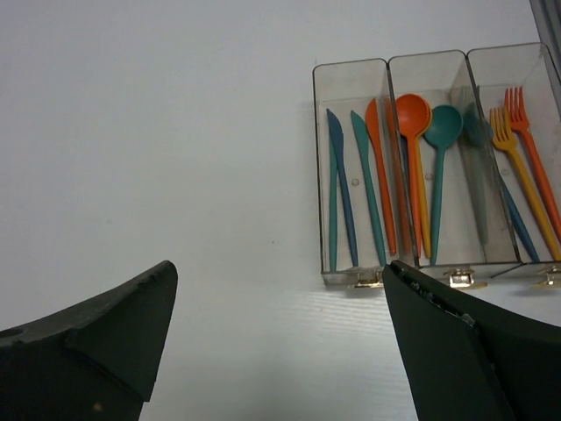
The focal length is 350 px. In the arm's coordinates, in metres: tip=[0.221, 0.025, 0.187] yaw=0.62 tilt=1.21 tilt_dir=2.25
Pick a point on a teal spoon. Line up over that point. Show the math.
Teal spoon: pixel (443, 128)
Where the gripper would land: (312, 310)
Gap right in the picture ≈ 0.146 m
Gap up in the picture ≈ 0.181 m
Picture right, in the arm's axes = (cos(yaw), sin(yaw)) = (cos(0.62), sin(0.62)) = (0.814, 0.581)
Picture up, in the arm's axes = (-sin(yaw), cos(yaw)) = (-0.581, 0.814)
Move = gap right × picture right + gap up × picture up = 0.146 × (0.814, 0.581) + 0.181 × (-0.581, 0.814) = (0.014, 0.232) m
New position = tip + move = (0.221, 0.025) + (0.014, 0.232) = (0.235, 0.257) m
Distance to move = √(0.014² + 0.232²) = 0.232 m
Lined up to begin with (within 0.02 m)? 0.232 ≥ 0.02, so no
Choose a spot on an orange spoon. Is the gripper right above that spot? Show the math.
Orange spoon: pixel (411, 114)
Where the gripper would land: (312, 310)
Gap right in the picture ≈ 0.114 m
Gap up in the picture ≈ 0.196 m
Picture right, in the arm's axes = (cos(yaw), sin(yaw)) = (cos(0.62), sin(0.62)) = (0.814, 0.581)
Picture up, in the arm's axes = (-sin(yaw), cos(yaw)) = (-0.581, 0.814)
Move = gap right × picture right + gap up × picture up = 0.114 × (0.814, 0.581) + 0.196 × (-0.581, 0.814) = (-0.021, 0.226) m
New position = tip + move = (0.221, 0.025) + (-0.021, 0.226) = (0.200, 0.251) m
Distance to move = √((-0.021)² + 0.226²) = 0.227 m
Lined up (within 0.02 m)? 0.227 ≥ 0.02, so no
